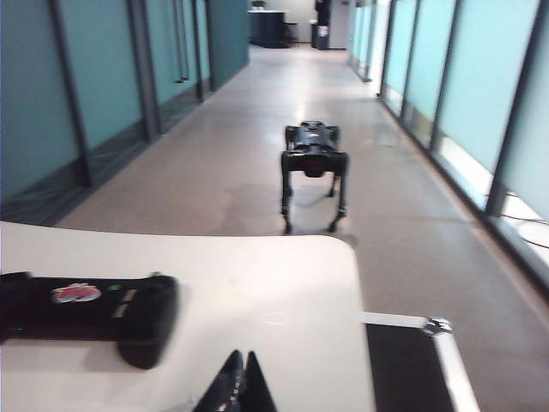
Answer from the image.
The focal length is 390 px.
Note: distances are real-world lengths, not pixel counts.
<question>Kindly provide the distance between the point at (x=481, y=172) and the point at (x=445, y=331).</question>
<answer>75.5 in</answer>
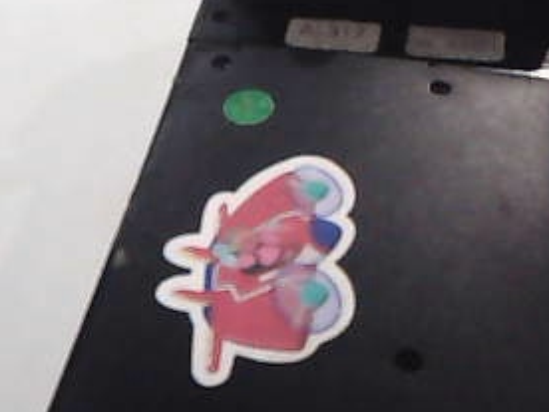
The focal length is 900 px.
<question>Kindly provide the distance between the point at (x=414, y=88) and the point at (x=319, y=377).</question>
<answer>2.8 in</answer>
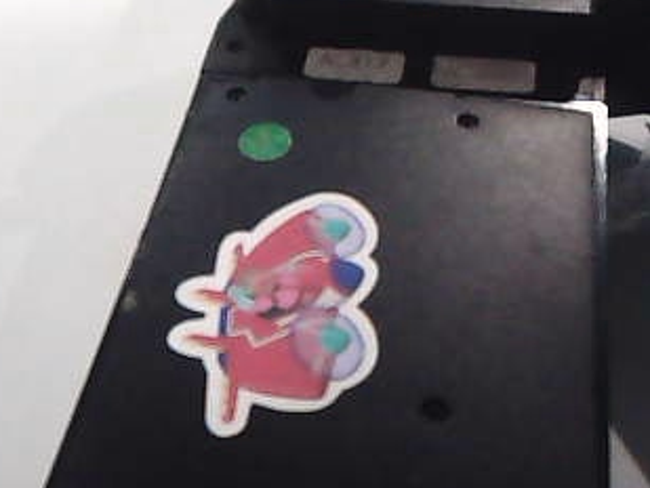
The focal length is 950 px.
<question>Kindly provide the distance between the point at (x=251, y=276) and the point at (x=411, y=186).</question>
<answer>1.4 in</answer>
